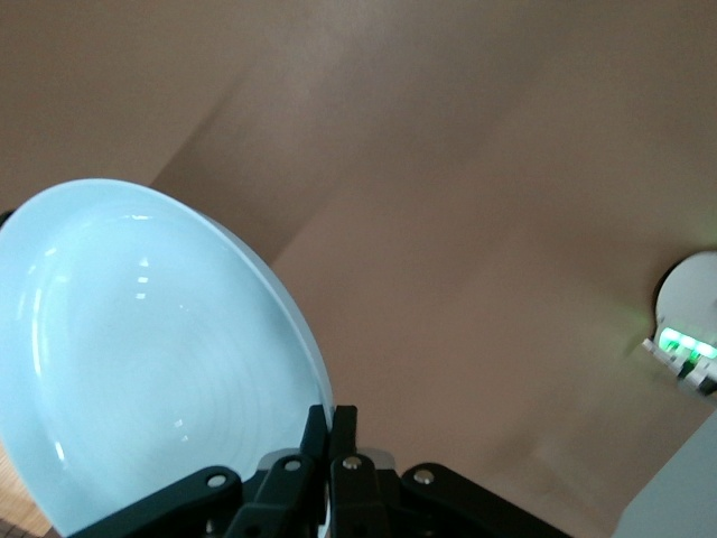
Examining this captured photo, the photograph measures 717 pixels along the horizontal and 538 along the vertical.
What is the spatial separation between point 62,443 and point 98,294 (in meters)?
0.075

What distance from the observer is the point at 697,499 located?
0.740m

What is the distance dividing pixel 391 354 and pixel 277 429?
45.3 centimetres

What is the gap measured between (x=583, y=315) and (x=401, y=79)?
0.428 m

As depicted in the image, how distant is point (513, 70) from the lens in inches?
21.69

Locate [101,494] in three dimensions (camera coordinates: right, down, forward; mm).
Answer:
(-117, 101, 193)

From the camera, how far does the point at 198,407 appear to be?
17.9cm

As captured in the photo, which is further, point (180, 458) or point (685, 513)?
point (685, 513)

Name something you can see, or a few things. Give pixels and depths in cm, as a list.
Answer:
- plate (136, 359): 18.3 cm

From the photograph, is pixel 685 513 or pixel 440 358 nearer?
pixel 440 358

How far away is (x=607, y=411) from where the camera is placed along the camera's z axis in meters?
0.689

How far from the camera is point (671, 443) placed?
28.38 inches

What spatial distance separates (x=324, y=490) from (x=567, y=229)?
58.2 cm

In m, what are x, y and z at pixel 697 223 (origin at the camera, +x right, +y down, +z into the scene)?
(0.500, -0.070, 0.639)

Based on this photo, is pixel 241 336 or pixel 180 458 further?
pixel 180 458

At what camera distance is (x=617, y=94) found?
0.578m

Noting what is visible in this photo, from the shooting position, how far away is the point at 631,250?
2.074 feet

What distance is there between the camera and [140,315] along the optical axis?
176mm
